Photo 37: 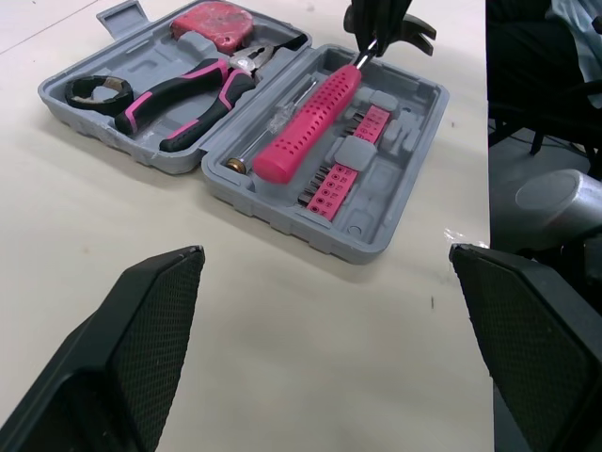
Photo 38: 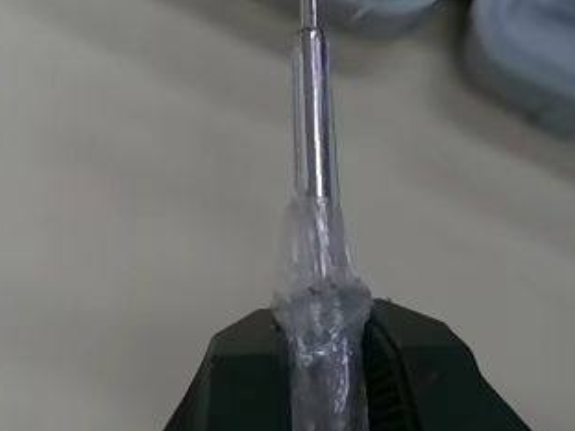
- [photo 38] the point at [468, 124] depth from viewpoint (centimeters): 19.4
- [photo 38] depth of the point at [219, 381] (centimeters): 7.3
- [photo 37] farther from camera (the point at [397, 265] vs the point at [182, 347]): point at [397, 265]
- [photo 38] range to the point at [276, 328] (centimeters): 9.0
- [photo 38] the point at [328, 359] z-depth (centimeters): 8.8
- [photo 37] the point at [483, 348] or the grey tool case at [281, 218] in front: point at [483, 348]
